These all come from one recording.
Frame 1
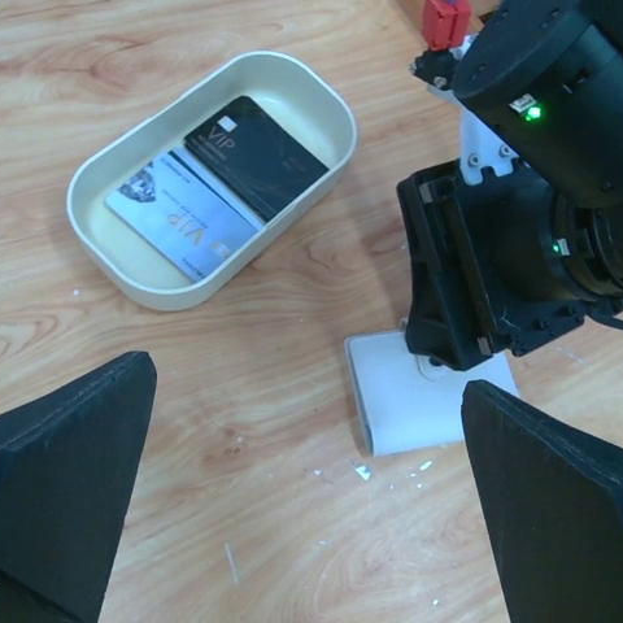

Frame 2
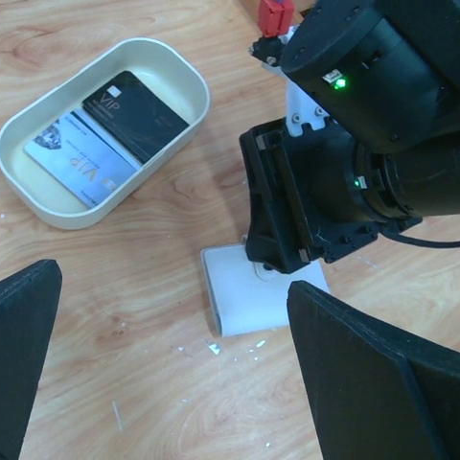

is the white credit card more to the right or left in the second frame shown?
Left.
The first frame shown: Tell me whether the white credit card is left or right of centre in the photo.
Left.
